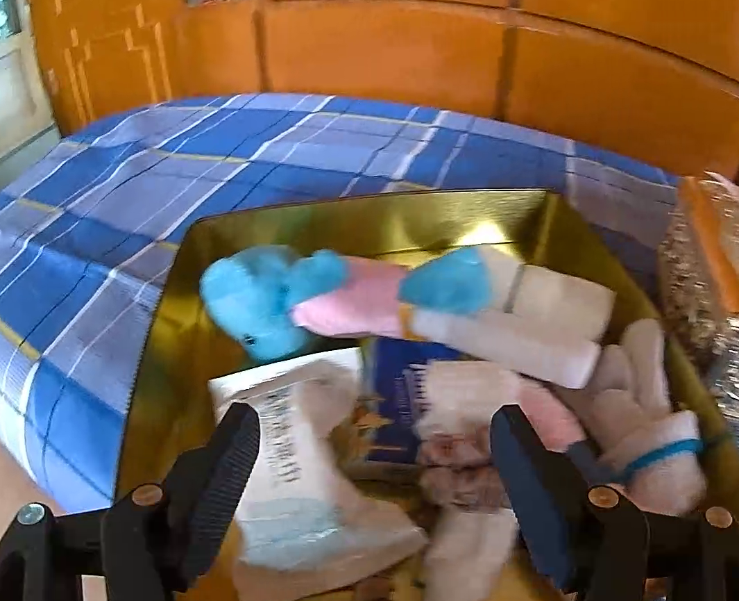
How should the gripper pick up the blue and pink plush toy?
Gently, around its soft body
Would you say pixel x=357, y=463 is behind pixel x=576, y=557, depth-wise, from the camera's view?
yep
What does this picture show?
A gripper reaches over a shiny gold container on a plaid-covered bed, holding a blue and pink plush toy, a white packet, a white tube and some soft cloth items.
Is pixel x=601, y=59 nearer to the point the photo was taken from than pixel x=270, y=447?
nope
Is the distance from the camera to the gold box @ x=522, y=217 greater than the distance to pixel x=206, y=153?
nope
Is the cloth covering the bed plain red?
No, it is a blue and white plaid.
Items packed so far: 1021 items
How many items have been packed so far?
1021 items
